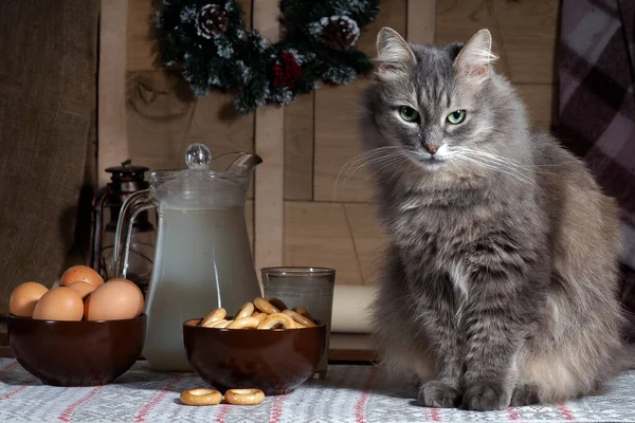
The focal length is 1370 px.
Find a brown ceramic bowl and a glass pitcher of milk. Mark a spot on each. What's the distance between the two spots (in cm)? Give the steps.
Brown ceramic bowl: pixel (76, 349), depth ≈ 129.8 cm
Glass pitcher of milk: pixel (193, 247), depth ≈ 140.0 cm
Offset in the image plane ≈ 13.8 cm
Depth offset = 140.0 - 129.8 = 10.2 cm
Total distance = √(offset in the image plane² + depth offset²) = √(13.8² + 10.2²) = 17.2 cm
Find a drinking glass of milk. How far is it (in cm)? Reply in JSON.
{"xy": [305, 295], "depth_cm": 137.9}
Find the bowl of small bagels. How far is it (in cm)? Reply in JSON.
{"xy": [255, 347], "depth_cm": 125.8}
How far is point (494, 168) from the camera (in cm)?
134.2
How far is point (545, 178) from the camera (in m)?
1.382
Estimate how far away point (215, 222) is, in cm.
140.5
